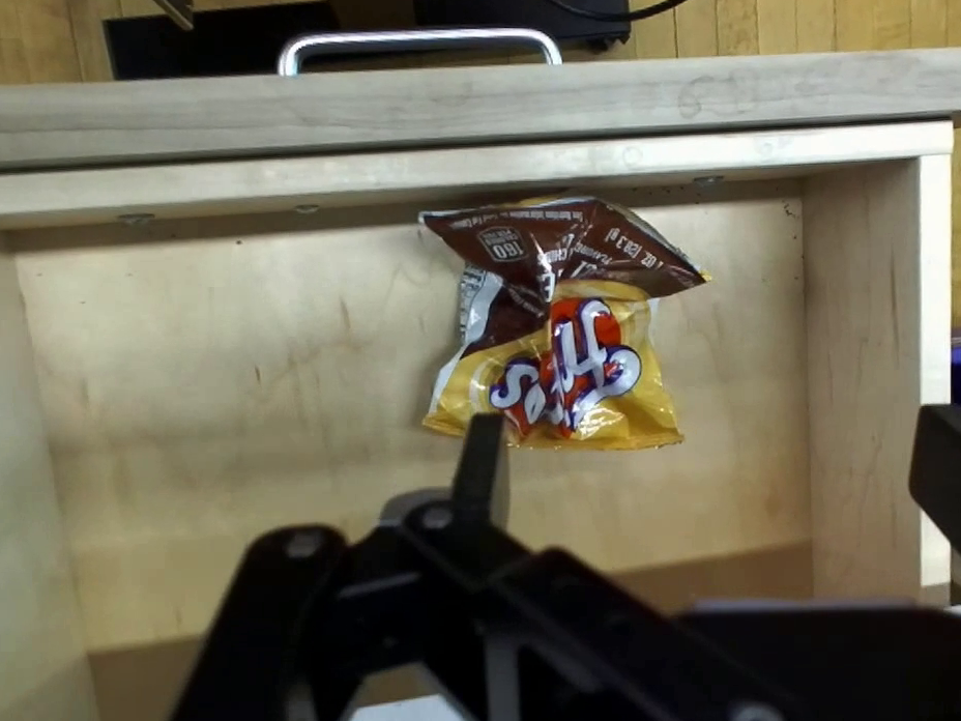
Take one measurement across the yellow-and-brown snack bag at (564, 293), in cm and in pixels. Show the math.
True span: about 10.6 cm
Endpoints: (563, 198), (567, 447)
Span in pixels = sqrt((567 - 563)^2 + (447 - 198)^2) = 249 px
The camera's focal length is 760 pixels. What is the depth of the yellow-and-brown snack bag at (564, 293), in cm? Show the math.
Distance from the camera = focal length * true span / span in pixels = 760 * 10.6 / 249 = 32.4 cm
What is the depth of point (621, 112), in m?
0.24
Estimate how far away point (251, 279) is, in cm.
32.6
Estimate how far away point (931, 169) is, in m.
0.28
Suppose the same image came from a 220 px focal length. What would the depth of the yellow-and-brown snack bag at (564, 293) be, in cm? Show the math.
Distance from the camera = focal length * true span / span in pixels = 220 * 10.6 / 249 = 9.4 cm
